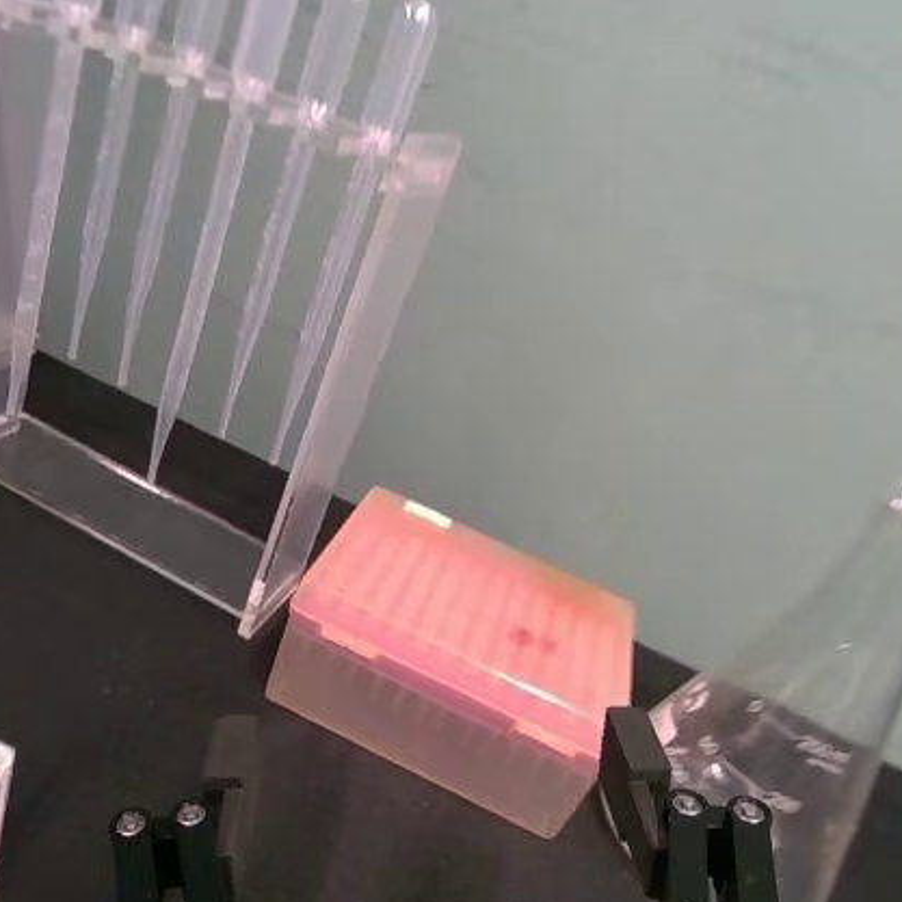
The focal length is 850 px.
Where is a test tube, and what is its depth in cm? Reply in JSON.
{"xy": [407, 44], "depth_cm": 24.4}
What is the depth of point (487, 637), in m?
0.281
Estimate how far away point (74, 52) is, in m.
0.285
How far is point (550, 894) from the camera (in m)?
0.271
